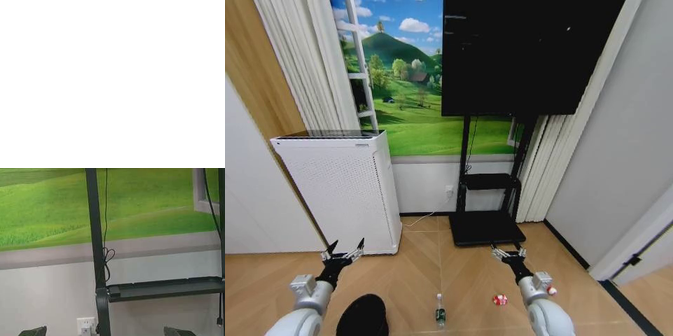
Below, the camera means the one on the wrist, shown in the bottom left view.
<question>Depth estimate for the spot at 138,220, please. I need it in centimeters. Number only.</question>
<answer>112.5</answer>
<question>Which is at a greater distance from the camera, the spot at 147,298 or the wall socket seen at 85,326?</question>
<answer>wall socket seen at 85,326</answer>
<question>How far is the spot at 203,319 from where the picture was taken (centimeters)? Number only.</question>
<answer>115.0</answer>
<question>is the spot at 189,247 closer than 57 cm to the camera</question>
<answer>no</answer>
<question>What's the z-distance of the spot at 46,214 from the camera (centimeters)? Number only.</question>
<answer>111.4</answer>
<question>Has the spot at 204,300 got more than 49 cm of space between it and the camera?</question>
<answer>yes</answer>
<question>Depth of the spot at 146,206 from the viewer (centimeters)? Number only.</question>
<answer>112.3</answer>
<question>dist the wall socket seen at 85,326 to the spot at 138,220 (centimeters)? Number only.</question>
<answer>53.6</answer>
